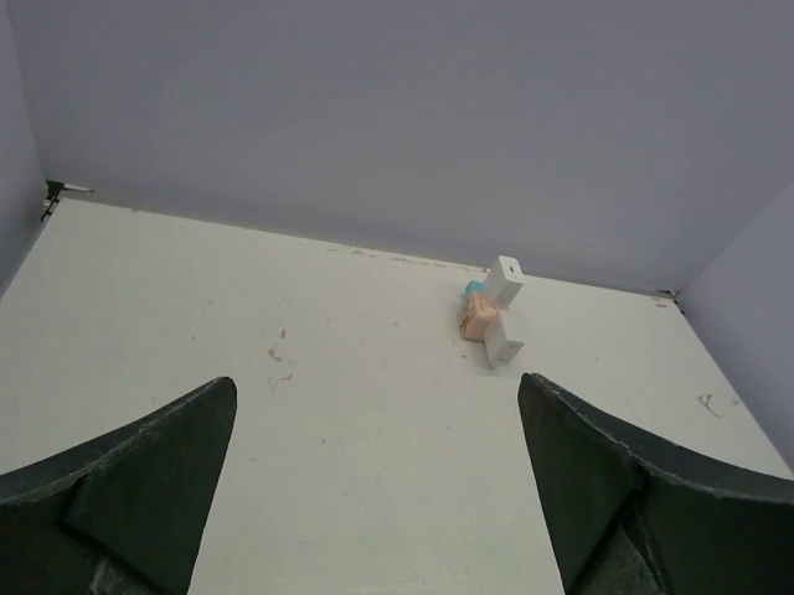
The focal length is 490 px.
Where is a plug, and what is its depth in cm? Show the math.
Pixel: (505, 279)
Opposite edges: (492, 300), (517, 260)
Span in the image = √((517 - 492)² + (300 - 260)²) = 47 px
Actual span ≈ 6.9 cm
Depth = focal length · actual span / span in the image = 490 · 6.9 / 47 = 71.9 cm
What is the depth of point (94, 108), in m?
0.62
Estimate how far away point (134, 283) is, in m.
0.60
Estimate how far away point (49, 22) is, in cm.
54.4
